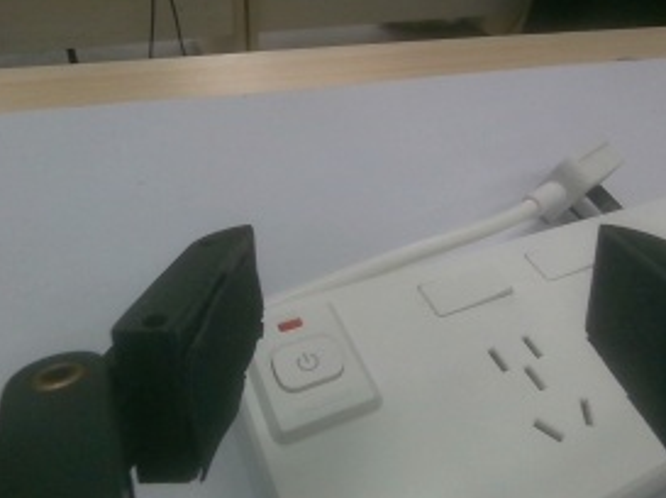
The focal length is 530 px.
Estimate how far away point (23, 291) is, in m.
0.184
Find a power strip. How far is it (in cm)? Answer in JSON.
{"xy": [440, 406], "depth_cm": 14.0}
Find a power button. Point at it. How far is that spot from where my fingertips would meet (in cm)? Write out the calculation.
Where the fingertips would meet: pixel (418, 262), depth ≈ 11.4 cm
Power button: pixel (306, 360), depth ≈ 14.3 cm
Ahead = object depth - fingertip depth = 14.3 - 11.4 = 2.9 cm
Right of the fingertips ≈ -2.8 cm
Down from the fingertips ≈ 2.8 cm
Straight-line distance = √(ahead² + right² + down²) = √(2.9² + (-2.8)² + 2.8²) = 4.9 cm
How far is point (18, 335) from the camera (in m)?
0.171
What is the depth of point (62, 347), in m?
0.169
